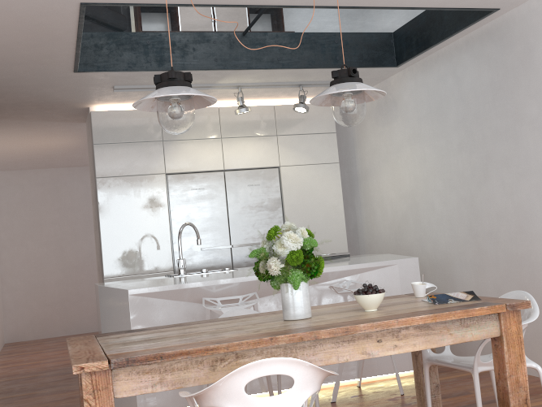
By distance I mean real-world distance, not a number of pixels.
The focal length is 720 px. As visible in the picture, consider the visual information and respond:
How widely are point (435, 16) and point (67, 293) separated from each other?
742cm

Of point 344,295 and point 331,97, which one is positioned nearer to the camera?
point 331,97

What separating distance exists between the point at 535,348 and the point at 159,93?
10.7 feet

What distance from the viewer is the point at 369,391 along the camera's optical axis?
196 inches

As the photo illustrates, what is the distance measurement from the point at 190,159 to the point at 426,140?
224 cm

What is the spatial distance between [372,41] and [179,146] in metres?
2.06

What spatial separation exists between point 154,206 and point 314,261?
3.73 metres

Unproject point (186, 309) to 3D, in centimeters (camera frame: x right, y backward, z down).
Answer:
(-57, -491, 72)

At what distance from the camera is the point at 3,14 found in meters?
4.08

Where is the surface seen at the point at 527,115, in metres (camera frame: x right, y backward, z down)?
(1.72, -4.76, -0.59)

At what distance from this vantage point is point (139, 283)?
506 cm

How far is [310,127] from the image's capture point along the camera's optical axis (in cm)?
725

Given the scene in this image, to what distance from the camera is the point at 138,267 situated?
6.67 metres

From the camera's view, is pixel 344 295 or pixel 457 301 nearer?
pixel 457 301

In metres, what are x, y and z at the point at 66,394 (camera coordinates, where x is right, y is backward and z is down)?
(-1.69, -6.06, 1.58)

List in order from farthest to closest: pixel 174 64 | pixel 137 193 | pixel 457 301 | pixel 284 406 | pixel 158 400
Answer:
1. pixel 137 193
2. pixel 174 64
3. pixel 158 400
4. pixel 457 301
5. pixel 284 406

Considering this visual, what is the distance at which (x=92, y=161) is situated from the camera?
694cm

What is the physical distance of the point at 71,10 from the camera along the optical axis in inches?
162

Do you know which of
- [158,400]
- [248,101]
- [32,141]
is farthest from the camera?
[32,141]

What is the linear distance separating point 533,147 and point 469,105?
0.82m

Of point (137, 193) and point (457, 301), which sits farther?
point (137, 193)

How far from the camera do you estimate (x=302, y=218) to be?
7.16m

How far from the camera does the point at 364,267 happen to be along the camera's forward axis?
206 inches
